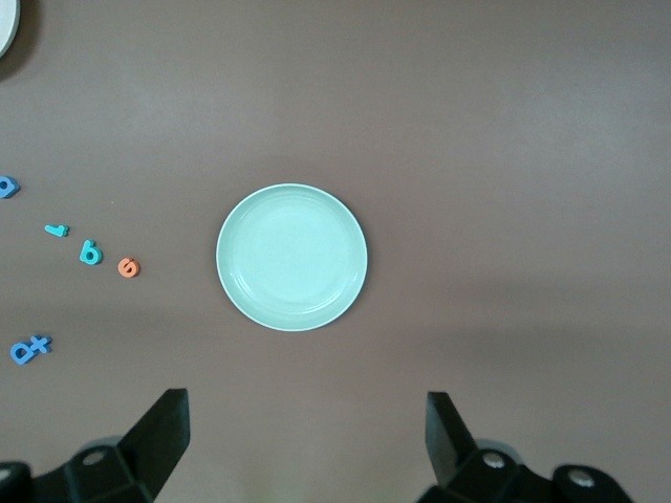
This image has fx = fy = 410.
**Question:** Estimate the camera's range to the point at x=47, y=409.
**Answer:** approximately 61.2 centimetres

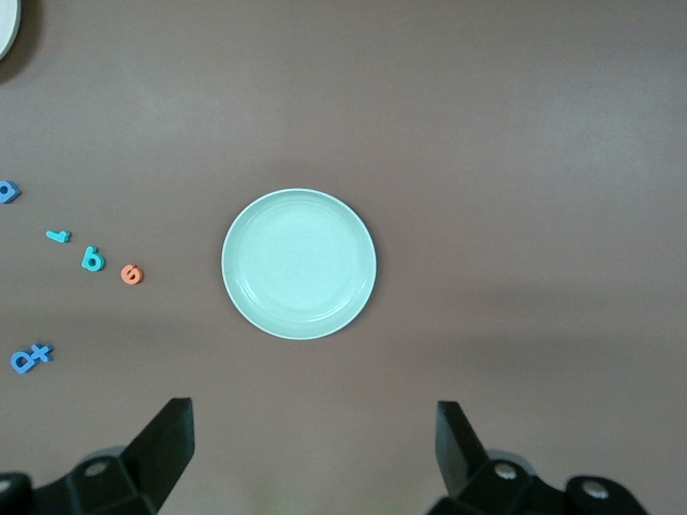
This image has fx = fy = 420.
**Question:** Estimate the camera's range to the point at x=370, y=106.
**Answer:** approximately 51.9 centimetres

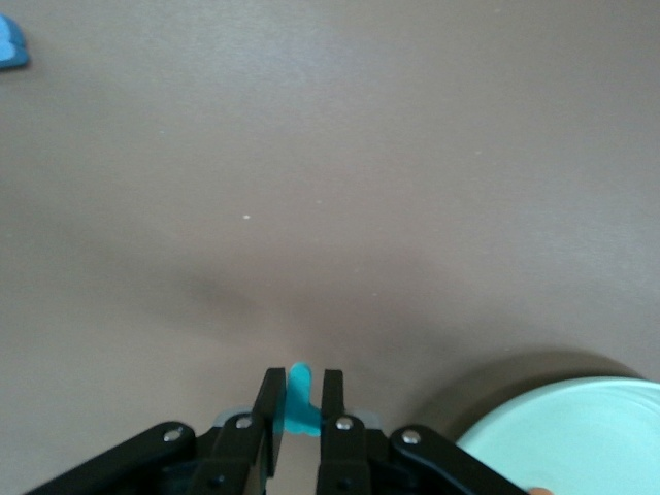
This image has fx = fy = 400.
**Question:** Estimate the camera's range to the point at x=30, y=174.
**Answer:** approximately 20.4 centimetres

